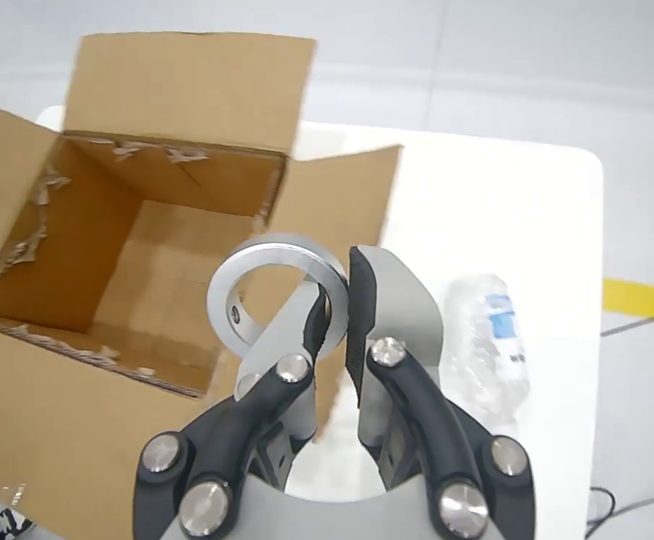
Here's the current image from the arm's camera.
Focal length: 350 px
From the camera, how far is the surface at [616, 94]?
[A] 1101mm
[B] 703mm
A
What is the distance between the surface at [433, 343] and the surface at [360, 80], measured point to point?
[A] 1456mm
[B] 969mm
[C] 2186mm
A
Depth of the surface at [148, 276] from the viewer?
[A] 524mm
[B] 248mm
A
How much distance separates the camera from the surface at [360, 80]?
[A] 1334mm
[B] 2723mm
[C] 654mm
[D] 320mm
A
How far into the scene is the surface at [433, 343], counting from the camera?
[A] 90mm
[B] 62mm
A
